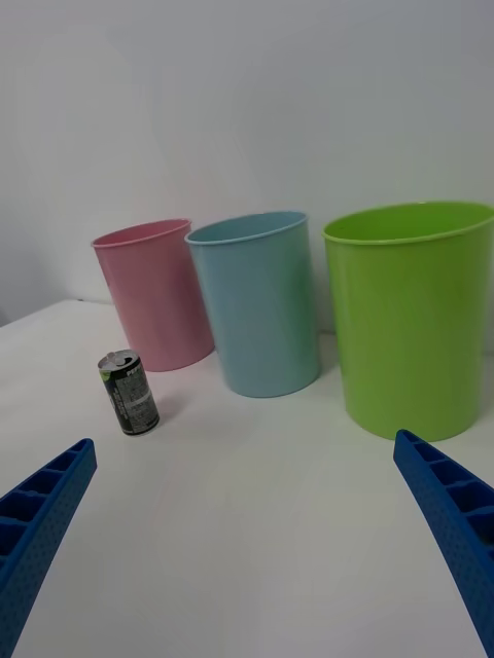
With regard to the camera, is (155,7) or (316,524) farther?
(155,7)

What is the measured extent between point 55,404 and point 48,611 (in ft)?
1.188

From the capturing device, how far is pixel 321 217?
24.28 inches

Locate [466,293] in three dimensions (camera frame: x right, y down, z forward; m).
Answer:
(0.199, -0.034, 0.358)

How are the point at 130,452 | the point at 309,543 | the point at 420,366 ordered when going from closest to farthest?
the point at 309,543 < the point at 420,366 < the point at 130,452

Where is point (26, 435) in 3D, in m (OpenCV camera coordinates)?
(-0.313, 0.149, 0.580)

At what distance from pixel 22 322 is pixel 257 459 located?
0.897 metres

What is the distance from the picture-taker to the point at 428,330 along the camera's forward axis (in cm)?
37.0

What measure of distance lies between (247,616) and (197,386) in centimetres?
35.2

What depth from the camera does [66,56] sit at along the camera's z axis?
763 mm

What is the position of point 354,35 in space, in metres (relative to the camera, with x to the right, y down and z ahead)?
(0.135, -0.360, 0.484)

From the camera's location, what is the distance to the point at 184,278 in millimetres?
639

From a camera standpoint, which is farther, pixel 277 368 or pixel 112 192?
pixel 112 192

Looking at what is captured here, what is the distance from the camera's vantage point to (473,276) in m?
0.353

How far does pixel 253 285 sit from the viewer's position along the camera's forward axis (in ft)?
1.580

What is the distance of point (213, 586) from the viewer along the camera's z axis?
1.068 feet

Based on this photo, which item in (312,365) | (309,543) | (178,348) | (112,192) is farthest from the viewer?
(112,192)

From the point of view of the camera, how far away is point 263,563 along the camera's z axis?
0.336m

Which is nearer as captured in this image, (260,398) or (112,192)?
(260,398)

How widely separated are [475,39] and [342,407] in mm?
431

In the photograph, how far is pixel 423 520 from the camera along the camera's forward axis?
1.128 ft

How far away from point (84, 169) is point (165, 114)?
282 millimetres

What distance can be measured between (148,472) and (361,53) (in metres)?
0.563
